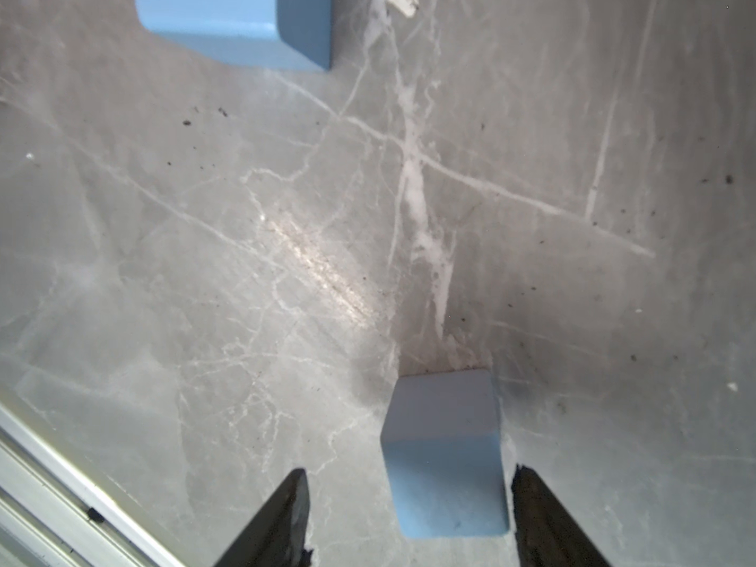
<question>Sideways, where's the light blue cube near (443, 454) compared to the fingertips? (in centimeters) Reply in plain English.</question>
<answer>The left/right displacement of the light blue cube near (443, 454) relative to the tool tip is 0.9 cm to the right.</answer>
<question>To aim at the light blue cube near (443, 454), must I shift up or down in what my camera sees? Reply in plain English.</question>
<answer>In the wrist camera image, pointing straight at the light blue cube near (443, 454) requires the gripper to move up.</answer>
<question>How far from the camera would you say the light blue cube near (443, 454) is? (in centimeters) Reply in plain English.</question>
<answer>From the lens, the light blue cube near (443, 454) is about 9.0 cm away.</answer>
